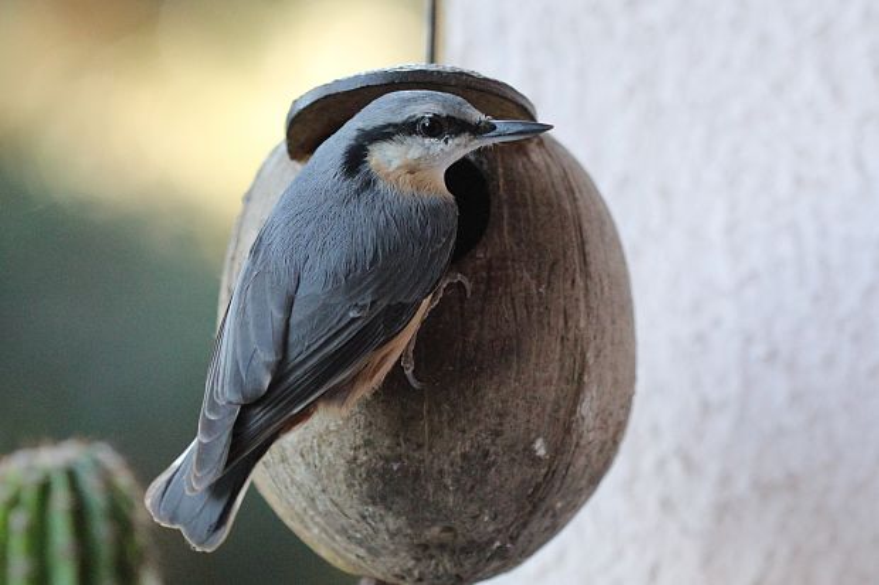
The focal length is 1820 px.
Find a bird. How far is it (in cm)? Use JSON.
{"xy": [328, 295], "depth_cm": 43.7}
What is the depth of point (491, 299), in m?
0.449
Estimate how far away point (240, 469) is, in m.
0.432
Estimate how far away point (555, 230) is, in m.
0.458
